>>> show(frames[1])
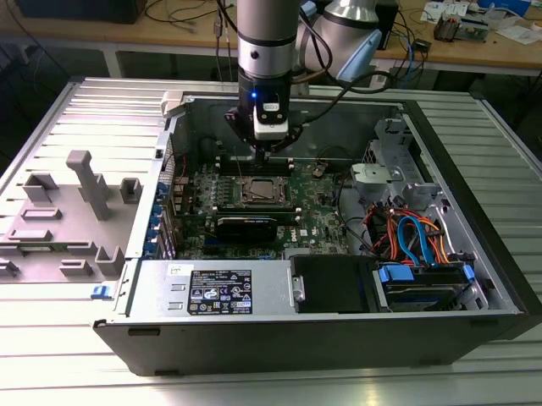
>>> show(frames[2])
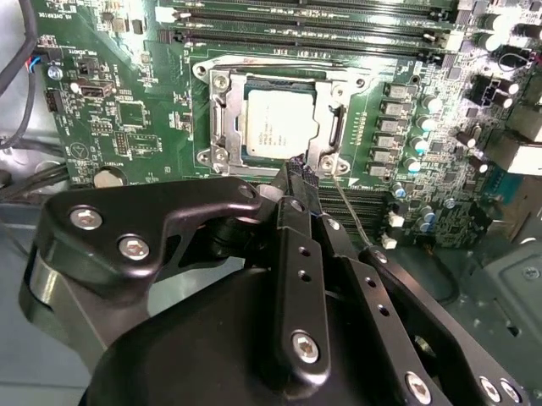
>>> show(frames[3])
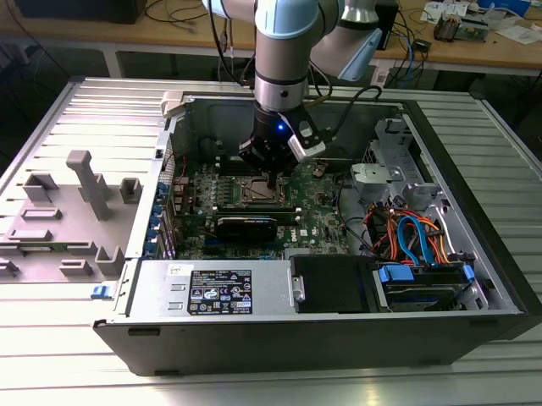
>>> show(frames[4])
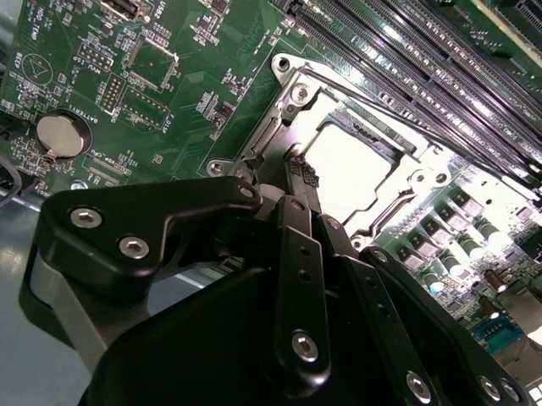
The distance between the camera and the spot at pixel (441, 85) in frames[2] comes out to 19.8 cm.
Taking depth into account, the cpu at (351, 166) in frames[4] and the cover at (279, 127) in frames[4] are 3.8 cm apart.
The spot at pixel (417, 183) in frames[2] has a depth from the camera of 23.4 cm.
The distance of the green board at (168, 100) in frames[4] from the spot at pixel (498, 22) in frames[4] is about 12.3 cm.
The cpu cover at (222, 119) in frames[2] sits 20.5 cm from the camera.
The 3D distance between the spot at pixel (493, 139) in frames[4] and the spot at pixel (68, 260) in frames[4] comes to 17.2 cm.
